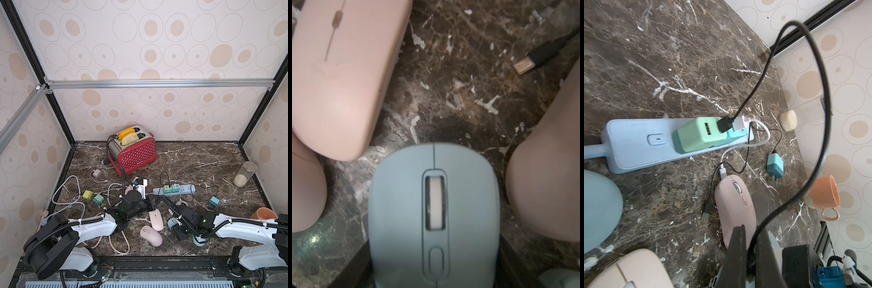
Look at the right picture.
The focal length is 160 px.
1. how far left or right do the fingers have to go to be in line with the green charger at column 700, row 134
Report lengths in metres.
0.047 m to the left, roughly.
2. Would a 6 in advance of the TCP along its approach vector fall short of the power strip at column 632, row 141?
No
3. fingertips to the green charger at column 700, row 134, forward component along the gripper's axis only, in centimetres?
8.2 cm ahead.
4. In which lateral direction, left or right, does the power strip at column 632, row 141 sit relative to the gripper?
Left, that's it.
